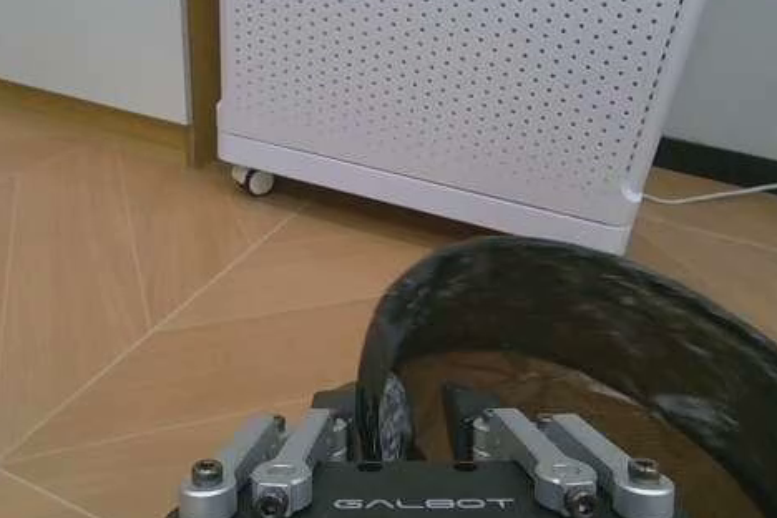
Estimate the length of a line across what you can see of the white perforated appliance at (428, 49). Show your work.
True size ~ 53.3 cm
Edges: (223, 49), (686, 49)
Size in the image = 686 - 223 = 463 px
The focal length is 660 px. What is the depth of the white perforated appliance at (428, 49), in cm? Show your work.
Depth = focal length * true size / size in the image = 660 * 53.3 / 463 = 76.0 cm
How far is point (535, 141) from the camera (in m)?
0.739
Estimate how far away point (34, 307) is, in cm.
66.5
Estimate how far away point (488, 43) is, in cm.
70.6
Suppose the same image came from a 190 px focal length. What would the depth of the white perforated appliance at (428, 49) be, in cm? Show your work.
Depth = focal length * true size / size in the image = 190 * 53.3 / 463 = 21.9 cm
